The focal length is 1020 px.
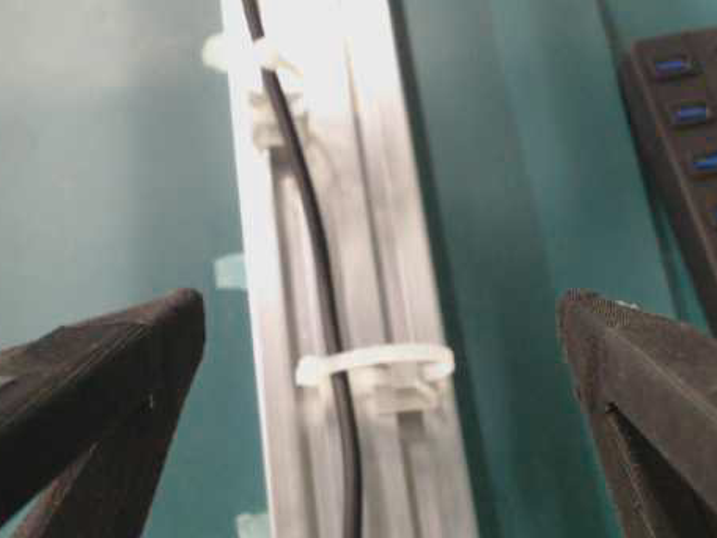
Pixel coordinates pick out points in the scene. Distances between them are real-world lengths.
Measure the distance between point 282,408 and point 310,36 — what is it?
13.8 cm

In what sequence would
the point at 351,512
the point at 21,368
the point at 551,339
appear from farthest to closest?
1. the point at 551,339
2. the point at 351,512
3. the point at 21,368

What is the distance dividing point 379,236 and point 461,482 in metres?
0.085

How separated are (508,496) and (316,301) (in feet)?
0.286

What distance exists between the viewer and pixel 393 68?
14.14 inches

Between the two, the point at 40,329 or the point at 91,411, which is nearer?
the point at 91,411

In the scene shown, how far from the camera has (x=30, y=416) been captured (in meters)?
0.093

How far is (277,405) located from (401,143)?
0.323ft

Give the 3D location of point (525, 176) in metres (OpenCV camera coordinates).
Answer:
(0.061, -0.033, 0.368)

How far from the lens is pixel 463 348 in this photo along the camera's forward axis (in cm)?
34.2

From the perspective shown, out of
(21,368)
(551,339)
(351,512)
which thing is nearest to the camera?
(21,368)

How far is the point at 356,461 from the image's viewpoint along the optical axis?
11.95 inches

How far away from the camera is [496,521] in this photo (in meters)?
0.319

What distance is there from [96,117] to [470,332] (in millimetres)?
159

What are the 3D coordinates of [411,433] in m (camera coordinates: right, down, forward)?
(0.016, 0.050, 0.307)

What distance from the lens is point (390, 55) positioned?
36.1 cm

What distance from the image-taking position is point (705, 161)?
0.352m

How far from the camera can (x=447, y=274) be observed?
353 millimetres

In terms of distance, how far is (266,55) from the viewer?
31.5 cm

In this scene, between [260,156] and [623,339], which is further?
[260,156]

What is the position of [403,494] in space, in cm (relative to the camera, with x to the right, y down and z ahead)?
(1.3, 6.7, 30.3)

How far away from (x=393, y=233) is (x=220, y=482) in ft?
0.319

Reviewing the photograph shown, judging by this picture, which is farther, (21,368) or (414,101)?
(414,101)
